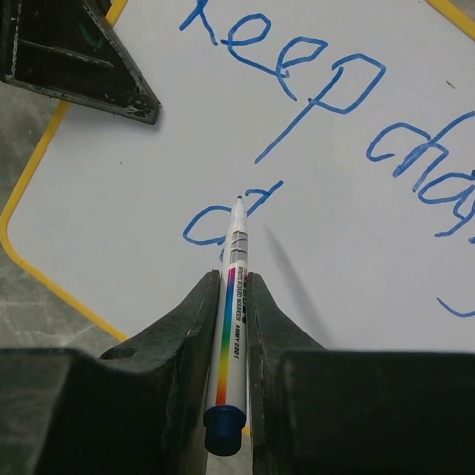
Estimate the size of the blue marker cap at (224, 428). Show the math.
Actual span ≈ 1.1 cm
Edges: (224, 405), (224, 455)
Span in the image = 455 - 405 = 50 px
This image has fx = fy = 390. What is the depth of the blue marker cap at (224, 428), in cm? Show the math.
Distance from the camera = focal length · actual span / span in the image = 390 · 1.1 / 50 = 8.6 cm
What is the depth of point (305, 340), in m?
0.087
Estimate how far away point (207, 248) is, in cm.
24.8
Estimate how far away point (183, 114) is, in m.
0.231
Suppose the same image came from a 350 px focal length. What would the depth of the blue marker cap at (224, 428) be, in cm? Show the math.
Distance from the camera = focal length · actual span / span in the image = 350 · 1.1 / 50 = 7.7 cm
